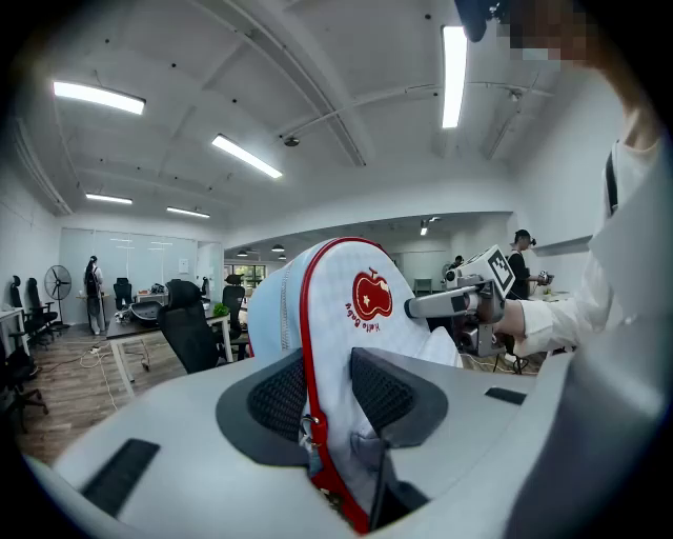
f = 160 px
far object the spot at x=211, y=348 vs the spot at x=365, y=221	the spot at x=365, y=221
the spot at x=332, y=170 rearward offset from the spot at x=388, y=154	1.8 feet
the spot at x=372, y=146 depth estimate	8.3 feet
the spot at x=328, y=226 depth value	11.0 feet
